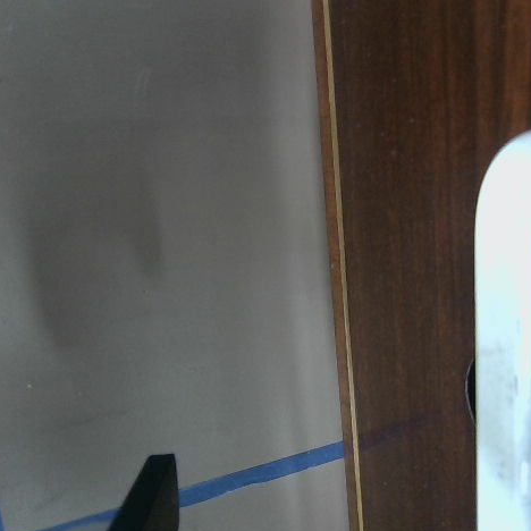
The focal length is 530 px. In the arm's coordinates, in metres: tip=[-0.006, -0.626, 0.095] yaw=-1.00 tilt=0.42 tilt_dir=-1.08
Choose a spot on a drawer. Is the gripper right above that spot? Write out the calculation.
Drawer: at (414, 227)
Spot straight below the gripper: (233, 369)
Error right in the picture ≈ 0.048 m
Error up in the picture ≈ 0.068 m
Picture right, in the arm's axes = (cos(yaw), sin(yaw)) = (cos(-1.00), sin(-1.00)) = (0.540, -0.841)
Picture up, in the arm's axes = (-sin(yaw), cos(yaw)) = (0.841, 0.540)
Move = error right * picture right + error up * picture up = 0.048 * (0.540, -0.841) + 0.068 * (0.841, 0.540) = (0.083, -0.004) m
Target = tip + move = (-0.006, -0.626) + (0.083, -0.004) = (0.077, -0.630) m
Distance to move = sqrt(0.083^2 + (-0.004)^2) = 0.083 m
Lined up (within 0.02 m)? 0.083 >= 0.02, so no
